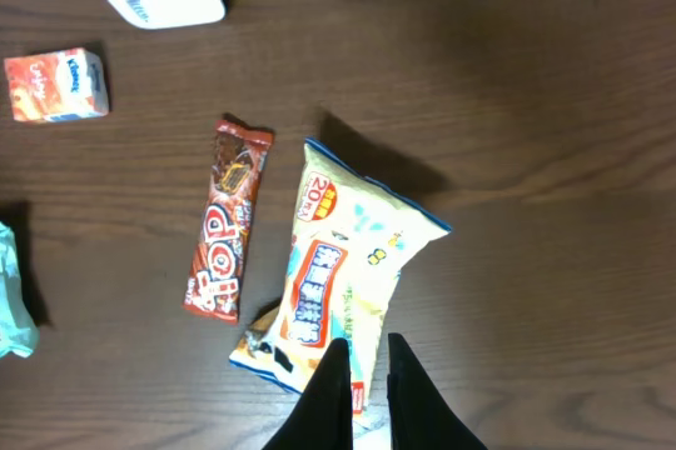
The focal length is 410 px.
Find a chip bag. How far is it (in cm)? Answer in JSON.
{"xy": [364, 229], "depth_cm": 31.6}
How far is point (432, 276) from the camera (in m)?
0.38
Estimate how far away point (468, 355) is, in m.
0.38
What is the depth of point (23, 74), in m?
0.35
